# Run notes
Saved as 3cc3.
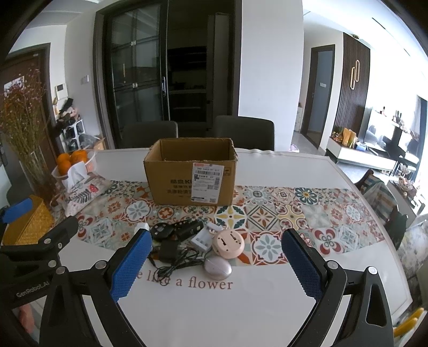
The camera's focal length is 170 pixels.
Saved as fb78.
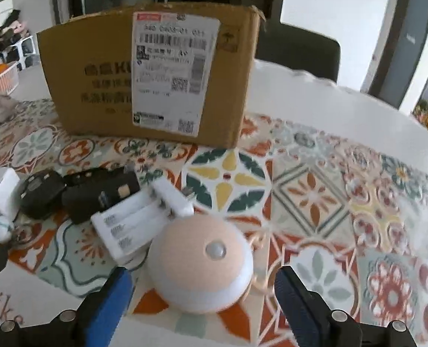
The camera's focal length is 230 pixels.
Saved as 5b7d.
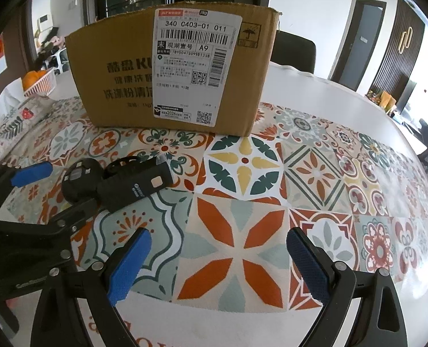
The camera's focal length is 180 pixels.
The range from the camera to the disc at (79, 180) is 13.6 cm.
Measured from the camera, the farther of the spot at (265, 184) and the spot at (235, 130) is the spot at (235, 130).
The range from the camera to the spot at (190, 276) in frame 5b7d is 12.1 cm.
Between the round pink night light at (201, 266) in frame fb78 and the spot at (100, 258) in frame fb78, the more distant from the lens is the spot at (100, 258) in frame fb78.
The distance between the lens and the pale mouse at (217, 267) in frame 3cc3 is 30.7 cm.
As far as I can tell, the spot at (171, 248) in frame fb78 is 13.4 cm from the camera.
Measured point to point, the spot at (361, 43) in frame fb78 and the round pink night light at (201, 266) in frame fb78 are 156.6 cm apart.
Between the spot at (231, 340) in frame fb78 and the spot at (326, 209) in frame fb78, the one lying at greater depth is the spot at (326, 209) in frame fb78.
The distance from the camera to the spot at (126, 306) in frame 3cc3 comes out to 23.5 cm.
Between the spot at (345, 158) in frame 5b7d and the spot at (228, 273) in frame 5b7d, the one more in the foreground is the spot at (228, 273) in frame 5b7d.
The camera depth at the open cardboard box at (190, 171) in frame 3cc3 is 40.7 cm.
